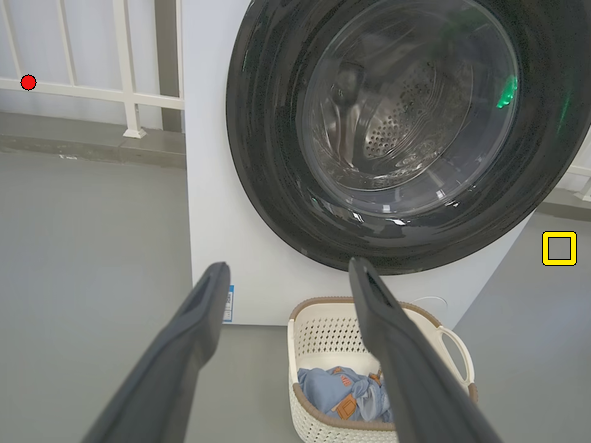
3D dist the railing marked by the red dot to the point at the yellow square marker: 2040 millimeters
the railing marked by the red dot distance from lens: 1025 millimeters
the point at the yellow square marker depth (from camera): 1127 millimeters
